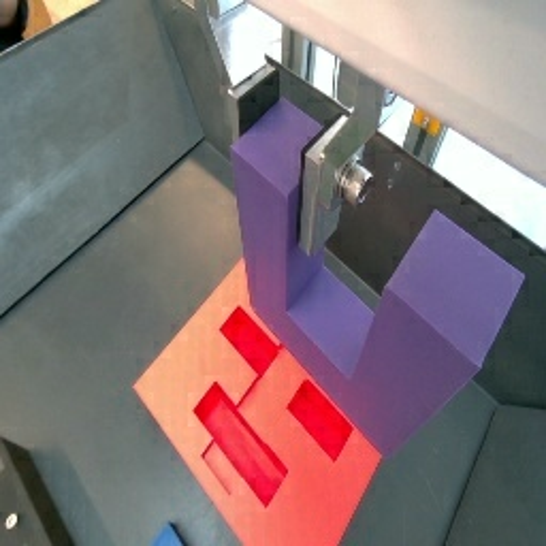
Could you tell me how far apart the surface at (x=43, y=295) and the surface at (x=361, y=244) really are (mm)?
445 mm

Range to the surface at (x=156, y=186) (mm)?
547 mm

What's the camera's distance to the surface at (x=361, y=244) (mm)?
455 mm

